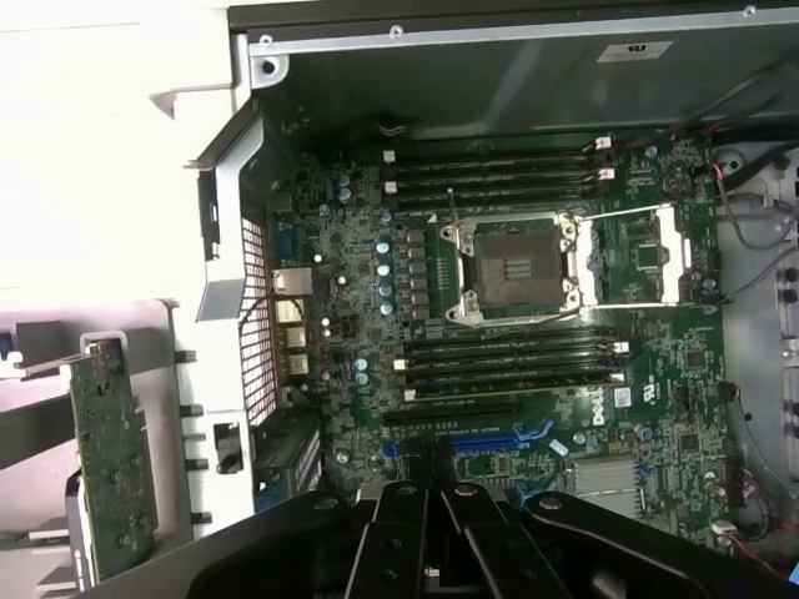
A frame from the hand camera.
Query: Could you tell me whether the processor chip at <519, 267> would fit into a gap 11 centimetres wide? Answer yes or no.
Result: yes
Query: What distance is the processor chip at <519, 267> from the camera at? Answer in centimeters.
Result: 33.8
